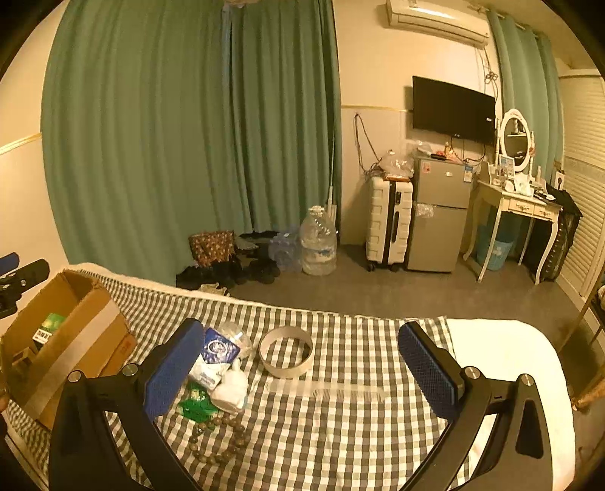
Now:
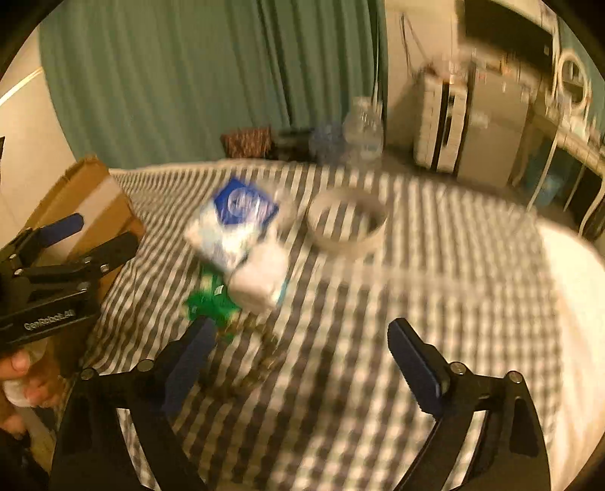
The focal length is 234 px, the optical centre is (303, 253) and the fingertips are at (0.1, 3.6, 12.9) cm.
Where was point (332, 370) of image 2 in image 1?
[279, 446]
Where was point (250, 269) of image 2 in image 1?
[224, 387]
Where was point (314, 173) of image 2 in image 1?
[265, 312]
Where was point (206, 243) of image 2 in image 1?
[195, 372]
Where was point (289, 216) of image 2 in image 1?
[247, 348]
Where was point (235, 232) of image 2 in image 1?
[214, 367]
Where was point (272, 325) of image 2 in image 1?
[239, 420]
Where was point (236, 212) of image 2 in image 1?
[214, 352]
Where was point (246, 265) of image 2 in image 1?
[221, 385]
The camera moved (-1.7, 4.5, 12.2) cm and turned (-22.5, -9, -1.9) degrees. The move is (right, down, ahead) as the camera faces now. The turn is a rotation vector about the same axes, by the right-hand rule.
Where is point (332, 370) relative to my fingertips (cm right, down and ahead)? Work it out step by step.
In image 1: (279, 446)
Lens distortion: too large to triangulate
Depth ≈ 15.8 cm
Right of the camera ≈ 2.2 cm
Down from the camera ≈ 8.8 cm
Offset = (right, down, depth) - fingertips = (2.2, 8.8, 15.8) - (0.1, 3.6, 12.9) = (2.1, 5.2, 2.9) cm
Between the fingers? no
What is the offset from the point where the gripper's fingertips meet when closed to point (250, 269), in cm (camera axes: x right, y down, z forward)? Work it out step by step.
In image 1: (224, 387)
Lens distortion: too large to triangulate
Depth ≈ 17.5 cm
Right of the camera = (x - centre x) * depth / focal length = (250 - 303) * 17.5 / 234 = -4.0 cm
Down from the camera = (y - centre y) * depth / focal length = (269 - 253) * 17.5 / 234 = 1.2 cm
Offset = (right, down, depth) - fingertips = (-4.0, 1.2, 17.5) - (0.1, 3.6, 12.9) = (-4.1, -2.4, 4.6) cm
Between the fingers? no
